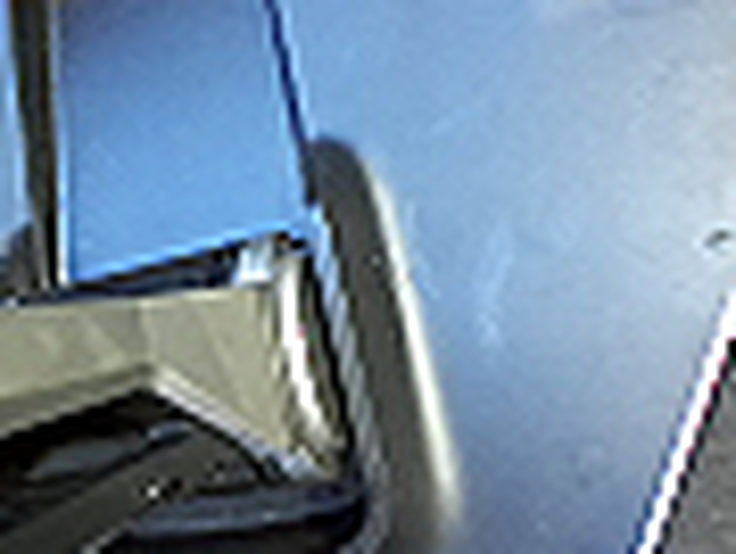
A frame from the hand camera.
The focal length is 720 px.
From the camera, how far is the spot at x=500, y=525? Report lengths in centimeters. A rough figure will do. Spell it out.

Thirty-nine centimetres.

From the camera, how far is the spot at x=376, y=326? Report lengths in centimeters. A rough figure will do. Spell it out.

Forty-one centimetres.

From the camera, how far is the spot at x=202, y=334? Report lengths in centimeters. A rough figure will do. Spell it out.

Twenty-eight centimetres.

